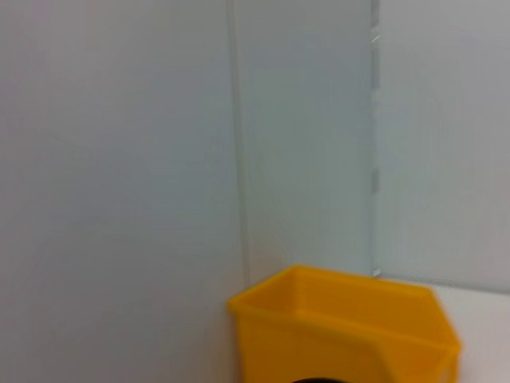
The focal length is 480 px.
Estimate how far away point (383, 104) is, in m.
0.86
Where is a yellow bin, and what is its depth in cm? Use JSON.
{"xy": [311, 322], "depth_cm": 49.7}
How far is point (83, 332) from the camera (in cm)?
40.0
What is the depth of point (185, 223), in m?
0.48
